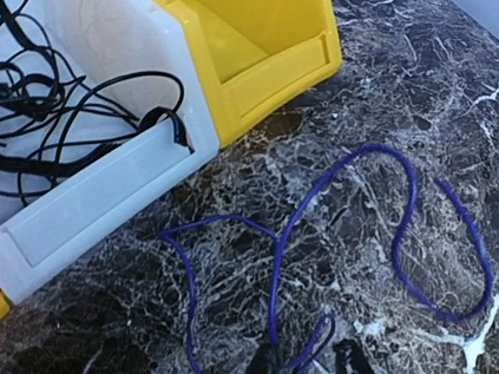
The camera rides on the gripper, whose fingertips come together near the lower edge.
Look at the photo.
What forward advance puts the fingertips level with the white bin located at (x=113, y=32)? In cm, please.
13.1 cm.
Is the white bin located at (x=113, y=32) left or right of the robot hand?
Left.
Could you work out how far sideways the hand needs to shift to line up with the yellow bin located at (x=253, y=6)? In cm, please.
3.8 cm to the left.
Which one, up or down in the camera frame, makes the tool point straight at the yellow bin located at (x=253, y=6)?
Up.
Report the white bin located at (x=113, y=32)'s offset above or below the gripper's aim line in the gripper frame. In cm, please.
6.3 cm up.
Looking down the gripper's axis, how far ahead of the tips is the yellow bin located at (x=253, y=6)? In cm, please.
23.8 cm.
